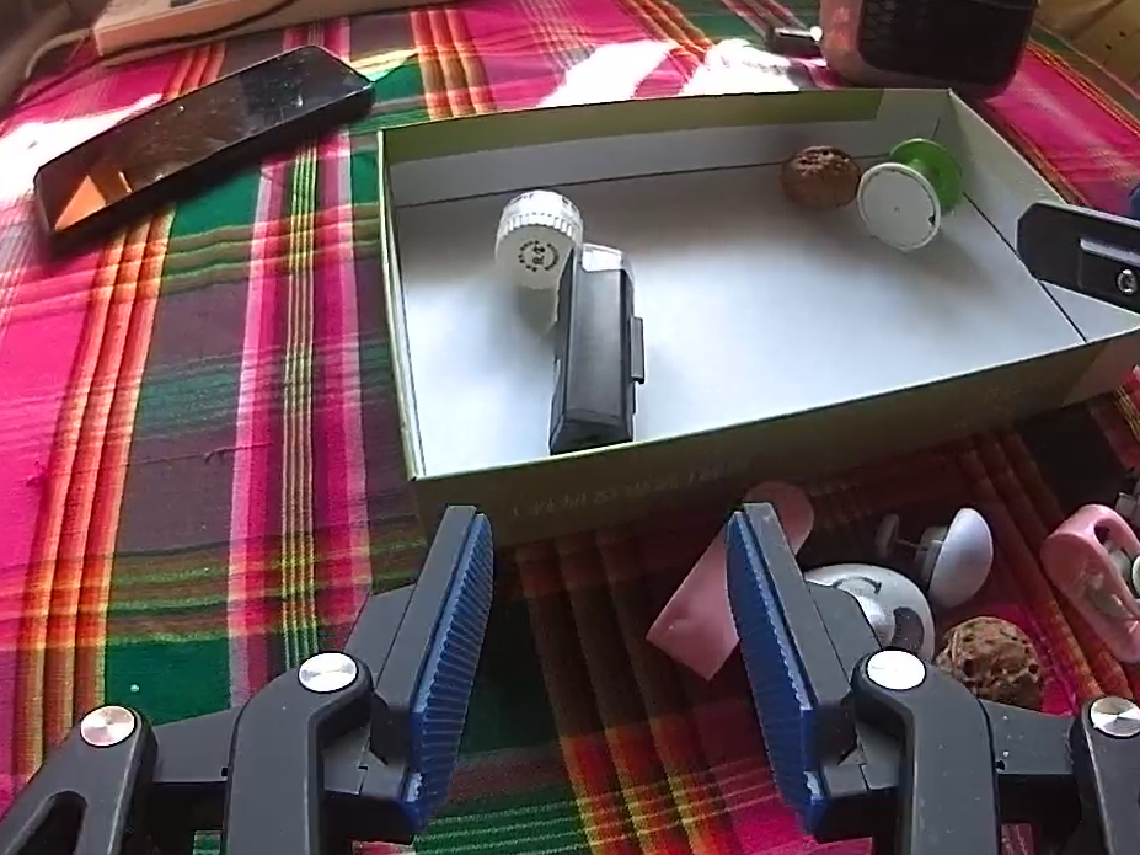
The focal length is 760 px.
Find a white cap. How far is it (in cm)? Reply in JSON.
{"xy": [541, 233], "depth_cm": 22.9}
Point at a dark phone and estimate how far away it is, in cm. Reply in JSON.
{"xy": [288, 99], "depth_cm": 31.1}
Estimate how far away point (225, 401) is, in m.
0.209
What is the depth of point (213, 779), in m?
0.062
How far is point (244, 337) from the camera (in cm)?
22.7
